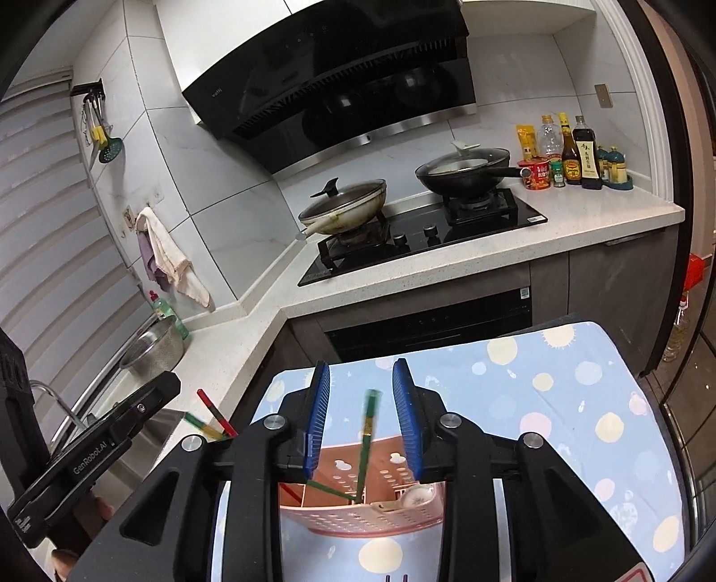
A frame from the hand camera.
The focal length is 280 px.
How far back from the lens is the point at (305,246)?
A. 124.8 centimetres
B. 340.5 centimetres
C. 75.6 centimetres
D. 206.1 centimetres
A.
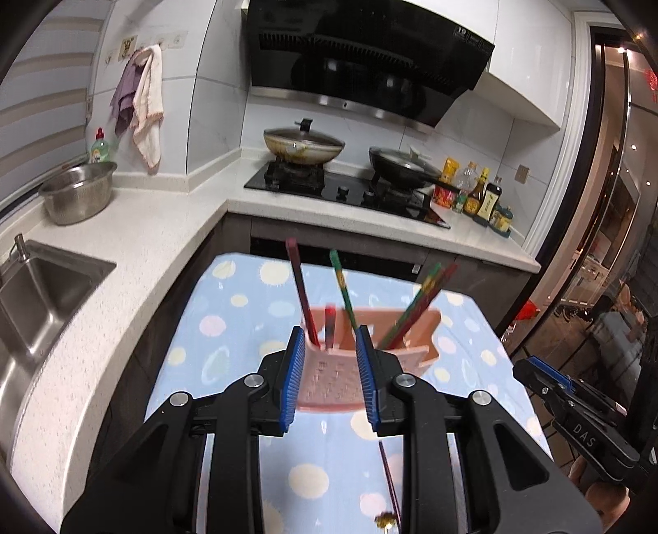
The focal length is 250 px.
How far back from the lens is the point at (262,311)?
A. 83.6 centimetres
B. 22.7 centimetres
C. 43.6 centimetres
C.
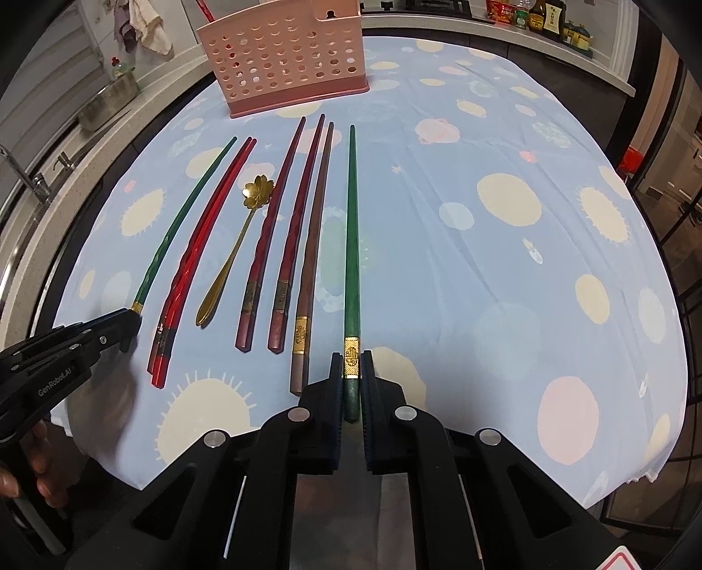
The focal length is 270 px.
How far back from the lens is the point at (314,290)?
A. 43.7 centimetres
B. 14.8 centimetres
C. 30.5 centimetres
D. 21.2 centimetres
B.
